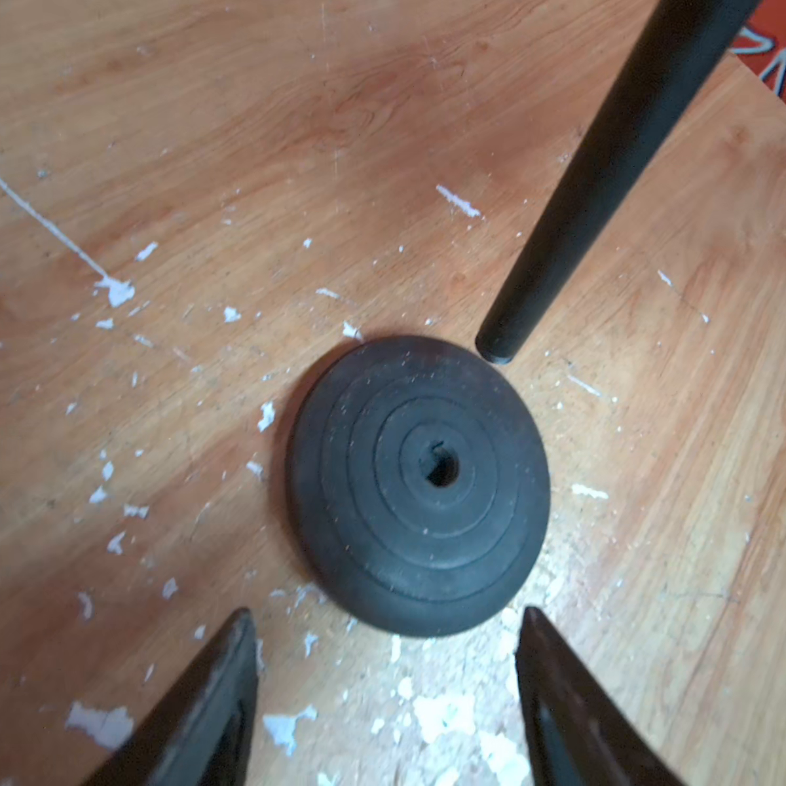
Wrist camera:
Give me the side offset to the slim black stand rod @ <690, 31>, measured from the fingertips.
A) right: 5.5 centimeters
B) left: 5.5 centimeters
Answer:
A
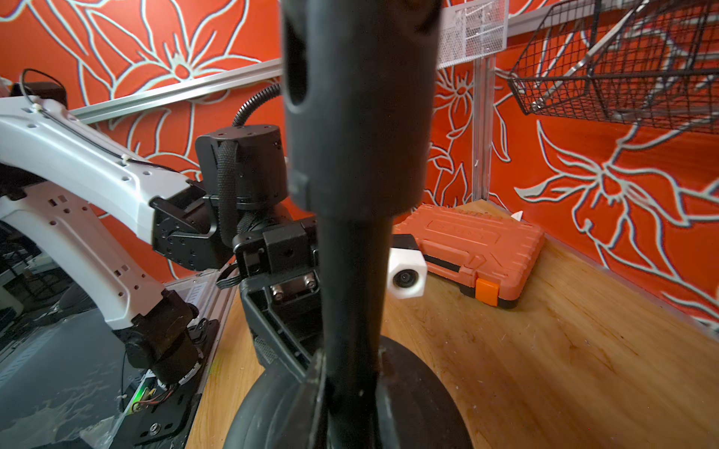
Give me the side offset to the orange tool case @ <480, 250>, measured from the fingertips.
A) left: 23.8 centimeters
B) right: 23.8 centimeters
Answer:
B
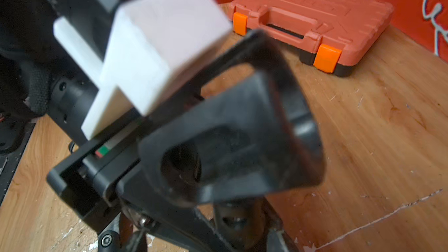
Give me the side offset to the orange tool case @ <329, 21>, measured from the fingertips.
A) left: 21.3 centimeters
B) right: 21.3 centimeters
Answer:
B
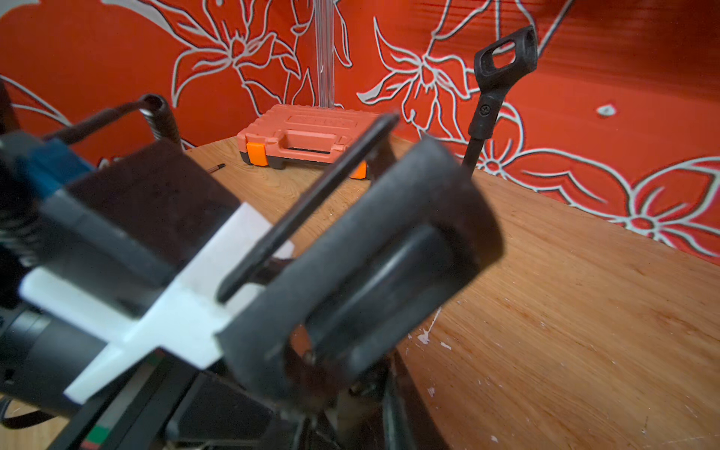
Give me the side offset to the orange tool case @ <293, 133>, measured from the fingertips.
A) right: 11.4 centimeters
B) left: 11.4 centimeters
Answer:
B
